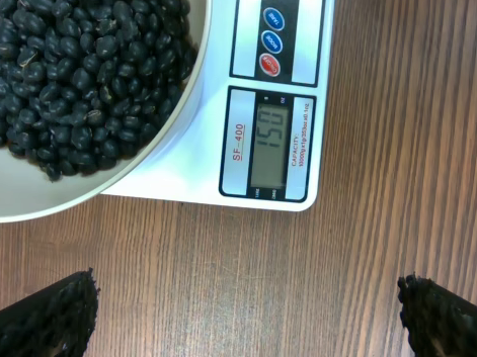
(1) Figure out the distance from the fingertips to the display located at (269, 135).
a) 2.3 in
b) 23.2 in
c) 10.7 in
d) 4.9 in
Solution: d)
